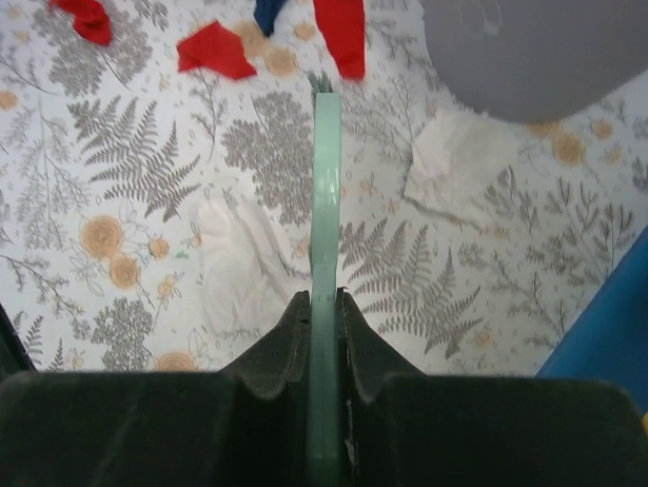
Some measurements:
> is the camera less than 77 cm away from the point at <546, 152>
Yes
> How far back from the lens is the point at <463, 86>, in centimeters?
37 cm
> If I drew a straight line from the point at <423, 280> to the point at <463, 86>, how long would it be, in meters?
0.18 m
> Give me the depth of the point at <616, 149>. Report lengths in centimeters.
38 cm
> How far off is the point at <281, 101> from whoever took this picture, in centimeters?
40 cm
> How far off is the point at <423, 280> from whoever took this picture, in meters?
0.37 m
